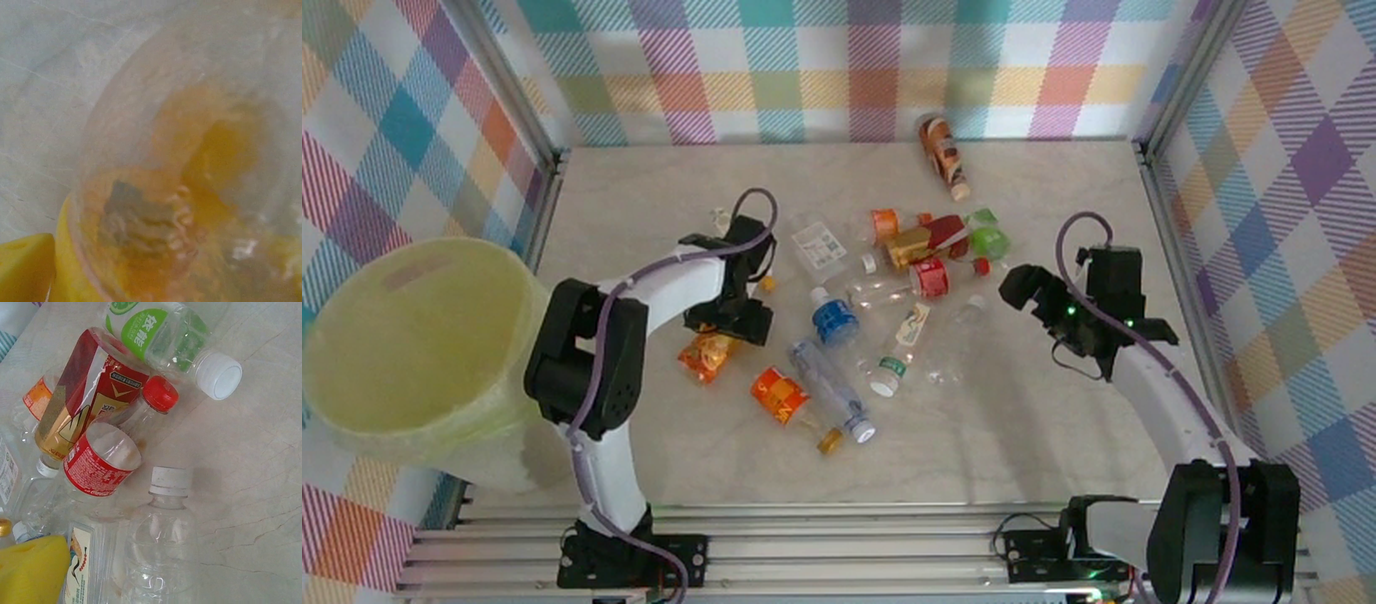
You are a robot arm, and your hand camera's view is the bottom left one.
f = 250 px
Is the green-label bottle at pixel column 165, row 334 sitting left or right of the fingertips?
Left!
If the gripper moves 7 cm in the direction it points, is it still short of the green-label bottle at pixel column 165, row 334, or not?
yes
